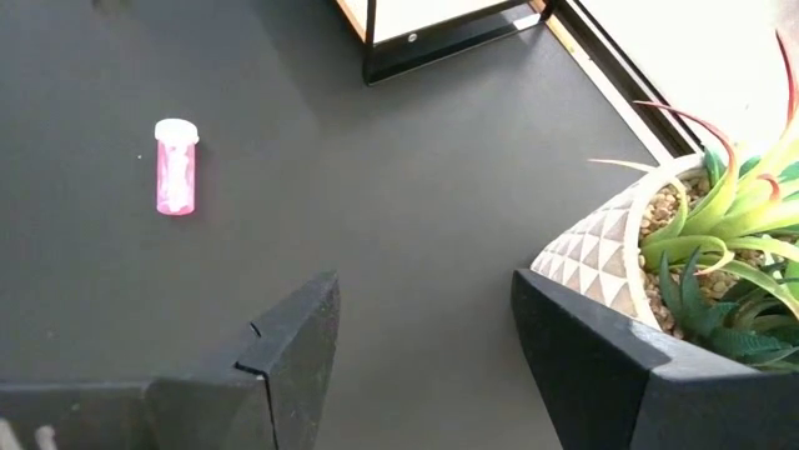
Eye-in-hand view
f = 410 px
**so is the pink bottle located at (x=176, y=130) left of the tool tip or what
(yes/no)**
yes

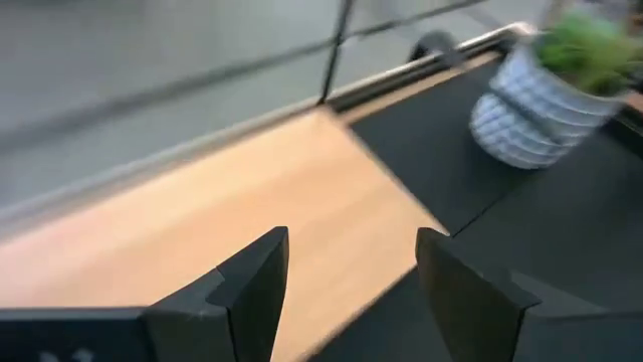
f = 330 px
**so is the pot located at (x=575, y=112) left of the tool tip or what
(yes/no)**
no

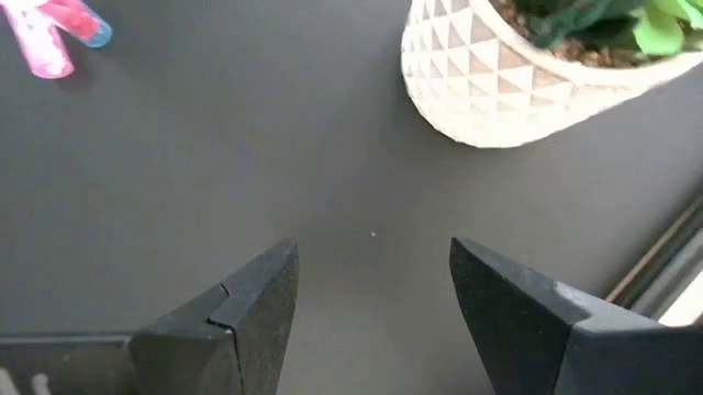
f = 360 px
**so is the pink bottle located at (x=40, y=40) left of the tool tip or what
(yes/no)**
yes

